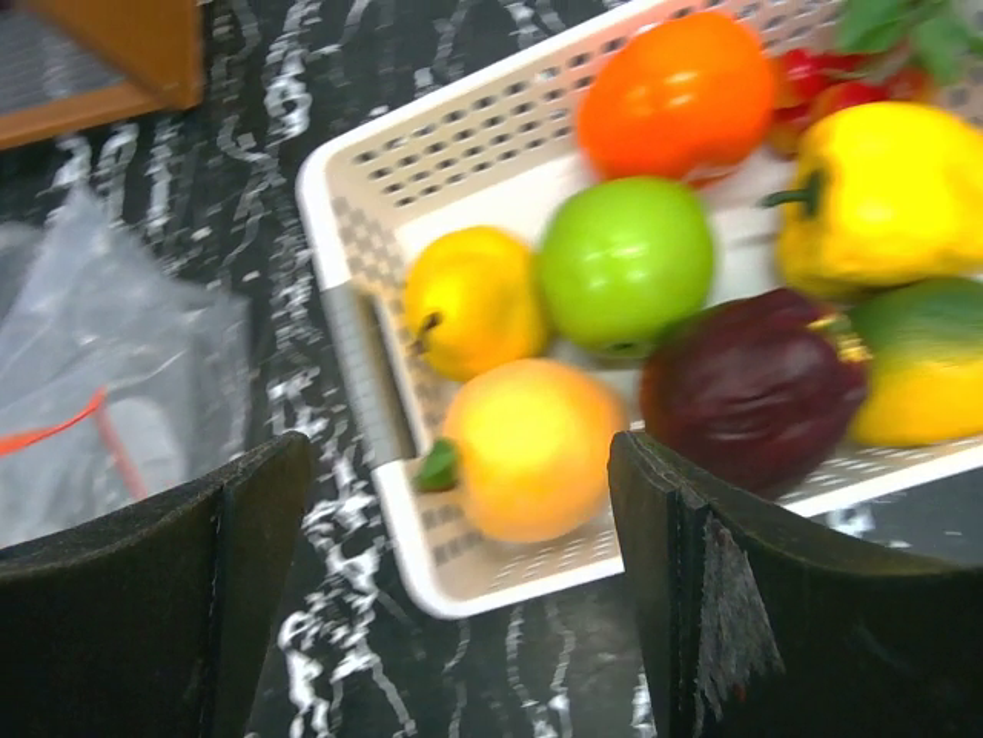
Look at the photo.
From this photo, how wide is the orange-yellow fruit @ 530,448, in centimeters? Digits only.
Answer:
7.1
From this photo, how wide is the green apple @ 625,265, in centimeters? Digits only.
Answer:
7.4
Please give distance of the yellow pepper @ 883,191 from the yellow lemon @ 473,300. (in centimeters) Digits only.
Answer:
15.8
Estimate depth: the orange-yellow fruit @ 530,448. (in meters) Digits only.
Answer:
0.231
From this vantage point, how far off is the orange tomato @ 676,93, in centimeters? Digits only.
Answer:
24.0
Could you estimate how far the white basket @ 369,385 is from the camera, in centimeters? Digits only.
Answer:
24.8
